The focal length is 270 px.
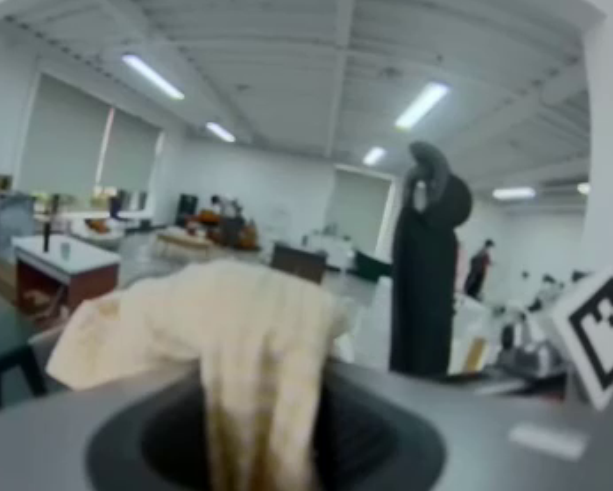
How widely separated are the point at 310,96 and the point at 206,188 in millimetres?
3332

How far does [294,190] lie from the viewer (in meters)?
5.589

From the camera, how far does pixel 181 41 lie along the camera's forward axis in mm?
1966

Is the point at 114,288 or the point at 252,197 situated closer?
the point at 114,288

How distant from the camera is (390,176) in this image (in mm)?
5636

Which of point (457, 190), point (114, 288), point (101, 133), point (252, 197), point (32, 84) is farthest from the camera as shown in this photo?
point (252, 197)

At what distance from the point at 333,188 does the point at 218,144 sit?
8.970 feet

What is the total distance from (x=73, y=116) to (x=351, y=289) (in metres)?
5.608

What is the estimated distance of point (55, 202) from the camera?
290.8cm

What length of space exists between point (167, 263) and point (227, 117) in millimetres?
2803

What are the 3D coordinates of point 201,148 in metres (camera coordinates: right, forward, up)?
(-2.338, 5.424, 2.208)

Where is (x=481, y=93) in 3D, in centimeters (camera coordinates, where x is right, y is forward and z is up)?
(186.3, 233.7, 150.4)

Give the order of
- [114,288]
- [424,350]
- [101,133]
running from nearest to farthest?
[424,350] < [114,288] < [101,133]

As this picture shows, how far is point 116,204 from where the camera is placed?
4102 millimetres

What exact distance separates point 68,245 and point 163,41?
2.270 meters

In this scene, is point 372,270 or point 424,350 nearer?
point 424,350

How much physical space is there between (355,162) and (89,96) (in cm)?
513.7

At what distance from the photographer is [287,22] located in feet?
6.103

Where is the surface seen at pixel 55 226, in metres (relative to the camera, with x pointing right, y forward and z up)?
(-3.786, 2.969, 0.228)

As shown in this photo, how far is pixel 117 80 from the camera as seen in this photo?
335.9 cm

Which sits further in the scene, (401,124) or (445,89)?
(401,124)

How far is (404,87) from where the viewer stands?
267.3cm

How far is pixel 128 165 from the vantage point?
14.799 feet
